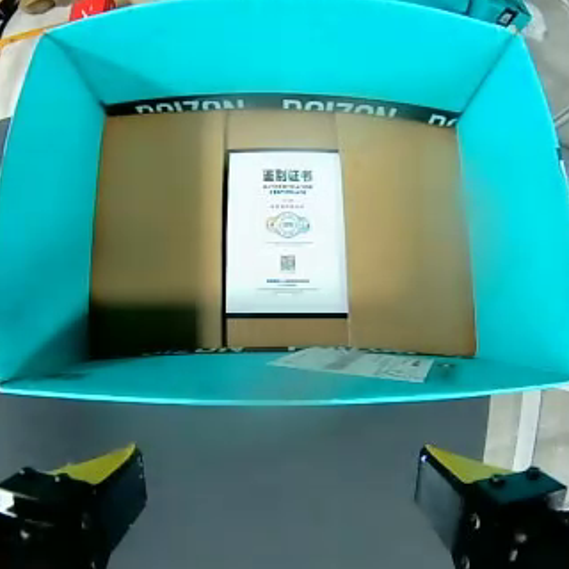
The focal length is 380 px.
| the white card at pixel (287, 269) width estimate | 11.1 centimeters |
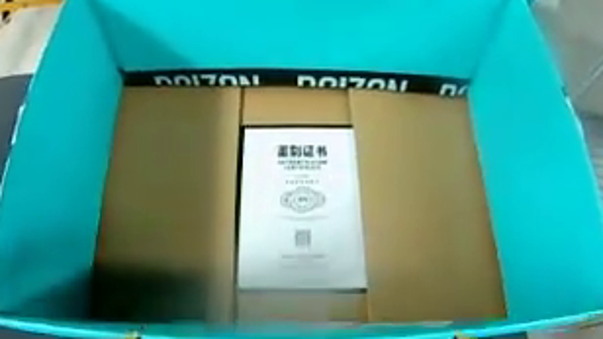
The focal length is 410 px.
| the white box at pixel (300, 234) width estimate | 11.1 centimeters |
